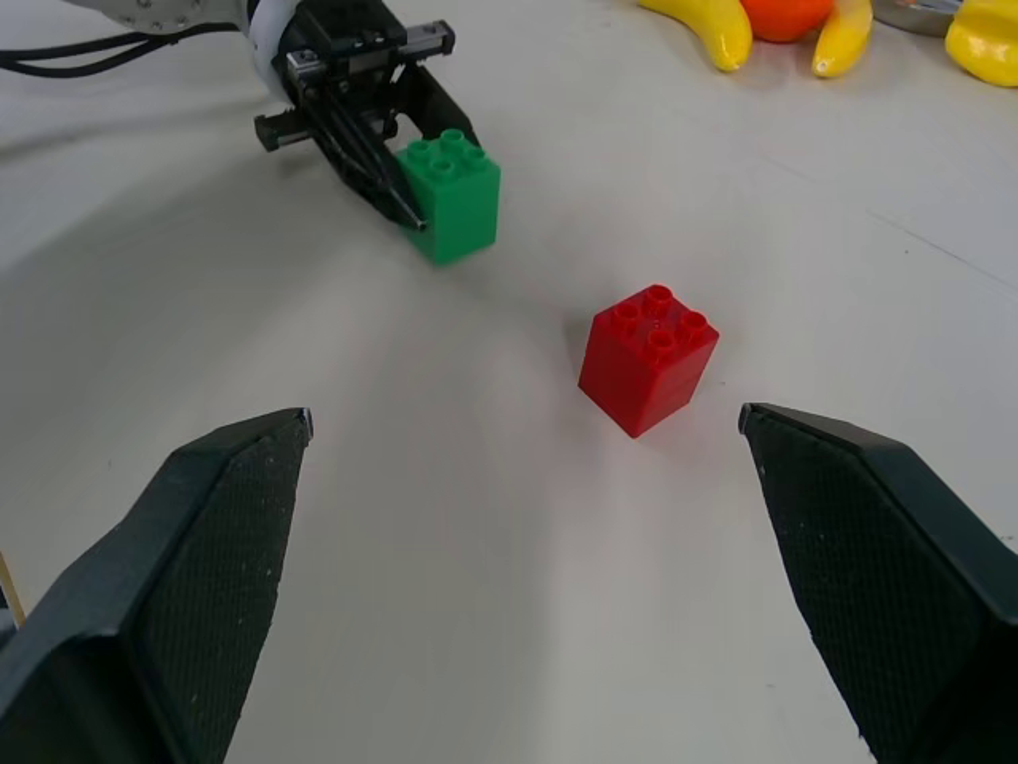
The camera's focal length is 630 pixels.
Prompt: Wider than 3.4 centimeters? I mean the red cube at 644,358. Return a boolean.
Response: true

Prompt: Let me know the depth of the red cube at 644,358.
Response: 20.6 centimeters.

